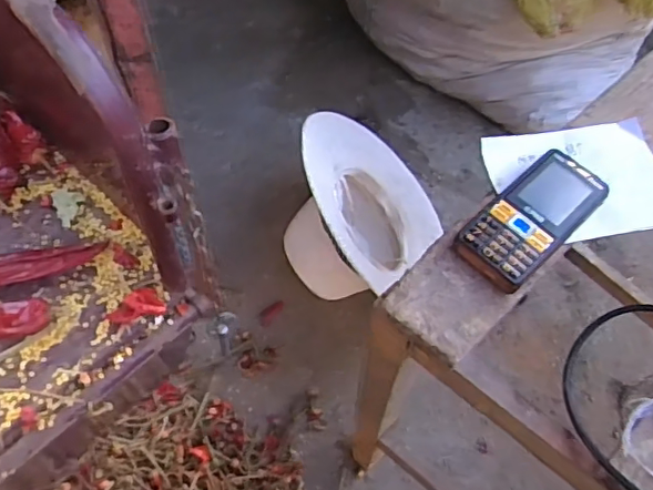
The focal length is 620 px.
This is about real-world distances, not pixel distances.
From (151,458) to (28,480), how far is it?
0.417 feet

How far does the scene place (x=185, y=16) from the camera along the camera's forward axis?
1.282 meters

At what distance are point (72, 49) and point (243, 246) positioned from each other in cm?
66.3

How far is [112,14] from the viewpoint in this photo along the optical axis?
46.8 cm

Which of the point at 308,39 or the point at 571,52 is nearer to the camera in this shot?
the point at 571,52

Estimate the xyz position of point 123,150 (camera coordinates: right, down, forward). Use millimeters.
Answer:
(-112, -52, 344)

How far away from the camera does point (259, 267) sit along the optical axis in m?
0.960

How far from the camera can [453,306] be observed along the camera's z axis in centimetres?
43.2

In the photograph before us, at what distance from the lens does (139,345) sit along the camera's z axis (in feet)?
1.523

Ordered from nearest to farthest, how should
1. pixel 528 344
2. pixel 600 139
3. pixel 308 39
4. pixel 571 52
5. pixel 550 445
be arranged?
pixel 550 445, pixel 600 139, pixel 528 344, pixel 571 52, pixel 308 39

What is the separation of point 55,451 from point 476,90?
80.0cm

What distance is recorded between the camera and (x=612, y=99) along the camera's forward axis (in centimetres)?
53.5

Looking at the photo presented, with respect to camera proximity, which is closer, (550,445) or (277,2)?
(550,445)

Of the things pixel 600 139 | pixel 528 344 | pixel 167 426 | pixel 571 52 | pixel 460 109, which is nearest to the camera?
pixel 600 139

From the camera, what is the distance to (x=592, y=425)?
0.825 meters

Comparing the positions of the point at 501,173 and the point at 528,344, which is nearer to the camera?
the point at 501,173

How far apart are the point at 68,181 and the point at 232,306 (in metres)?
0.451

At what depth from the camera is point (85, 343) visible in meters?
0.456

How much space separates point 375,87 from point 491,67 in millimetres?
213

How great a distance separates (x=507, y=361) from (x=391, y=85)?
55.9 cm

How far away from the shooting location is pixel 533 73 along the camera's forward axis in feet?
3.282

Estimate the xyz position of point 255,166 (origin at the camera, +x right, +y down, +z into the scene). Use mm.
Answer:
(-117, -129, 1028)

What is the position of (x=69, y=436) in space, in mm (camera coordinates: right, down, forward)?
(-281, 209, 682)
